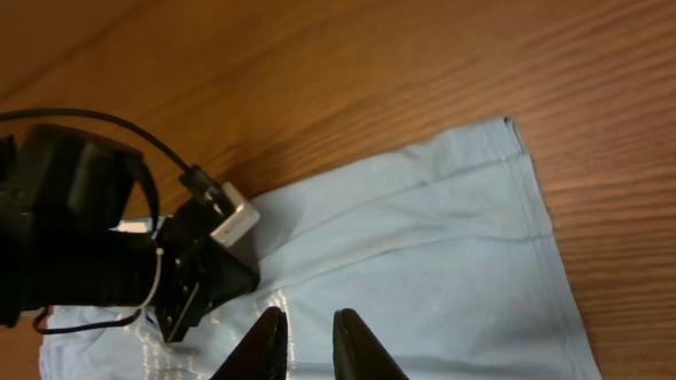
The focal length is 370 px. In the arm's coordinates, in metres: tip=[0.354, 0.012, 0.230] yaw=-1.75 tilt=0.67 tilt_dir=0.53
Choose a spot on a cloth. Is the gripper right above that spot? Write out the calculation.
Cloth: at (406, 238)
Spot straight below the gripper: (441, 250)
Error right in the picture ~ -0.029 m
Error up in the picture ~ 0.010 m
Picture right, in the arm's axes = (cos(yaw), sin(yaw)) = (cos(-1.75), sin(-1.75)) = (-0.178, -0.984)
Picture up, in the arm's axes = (-sin(yaw), cos(yaw)) = (0.984, -0.178)
Move = error right * picture right + error up * picture up = -0.029 * (-0.178, -0.984) + 0.010 * (0.984, -0.178) = (0.015, 0.027) m
Goal = tip + move = (0.354, 0.012) + (0.015, 0.027) = (0.369, 0.039) m
Distance to move = sqrt(0.015**2 + 0.027**2) = 0.031 m
Lined up (within 0.02 m)? 0.031 >= 0.02, so no
